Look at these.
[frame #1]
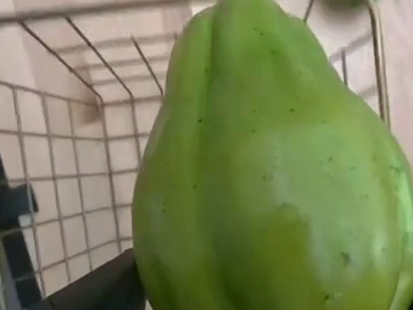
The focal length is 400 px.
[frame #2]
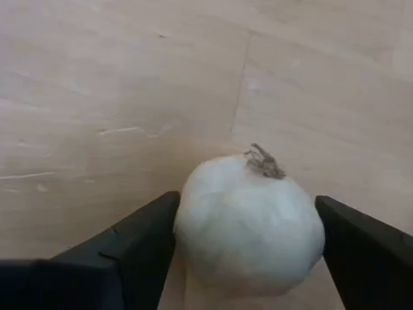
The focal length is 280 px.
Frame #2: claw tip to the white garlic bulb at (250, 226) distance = 3 centimetres
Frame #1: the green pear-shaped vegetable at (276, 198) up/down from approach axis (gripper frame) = up: 3 centimetres
